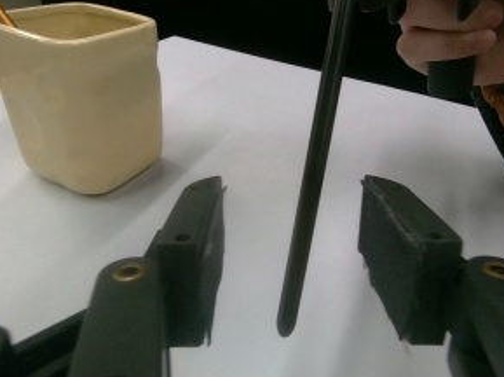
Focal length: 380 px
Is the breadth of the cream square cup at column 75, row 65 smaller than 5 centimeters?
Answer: No
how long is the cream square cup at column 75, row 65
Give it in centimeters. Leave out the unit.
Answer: 13.7
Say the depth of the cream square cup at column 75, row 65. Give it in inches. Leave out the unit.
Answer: 8.3
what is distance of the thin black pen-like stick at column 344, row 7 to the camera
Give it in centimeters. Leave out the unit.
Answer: 10.7
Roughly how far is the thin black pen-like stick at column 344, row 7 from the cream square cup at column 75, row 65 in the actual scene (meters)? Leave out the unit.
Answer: 0.163
